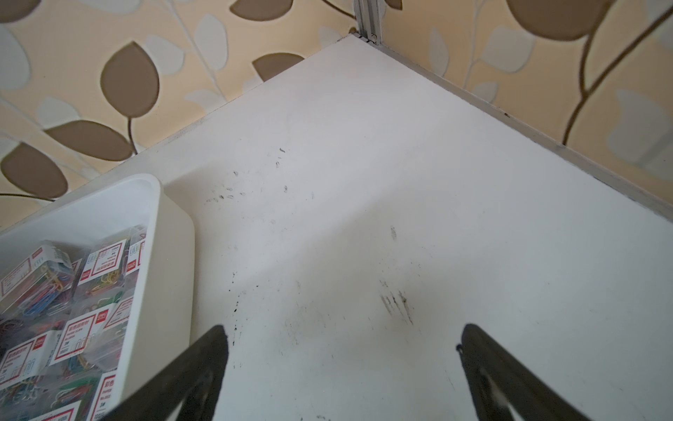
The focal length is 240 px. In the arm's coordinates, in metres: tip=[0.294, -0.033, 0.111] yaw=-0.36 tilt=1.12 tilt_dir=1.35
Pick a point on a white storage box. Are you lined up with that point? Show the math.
White storage box: at (129, 204)
Spot straight below the gripper: (378, 365)
Error right in the image ~ -0.273 m
Error up in the image ~ 0.148 m
Image right, in the arm's axes = (cos(yaw), sin(yaw)) = (cos(-0.36), sin(-0.36)) = (0.936, -0.352)
Image up, in the arm's axes = (-sin(yaw), cos(yaw)) = (0.352, 0.936)
Move = error right * image right + error up * image up = -0.273 * (0.936, -0.352) + 0.148 * (0.352, 0.936) = (-0.203, 0.235) m
New position = tip + move = (0.294, -0.033) + (-0.203, 0.235) = (0.091, 0.202) m
Length of the move = sqrt((-0.203)**2 + 0.235**2) = 0.311 m
Lined up (within 0.02 m)? 0.311 >= 0.02, so no
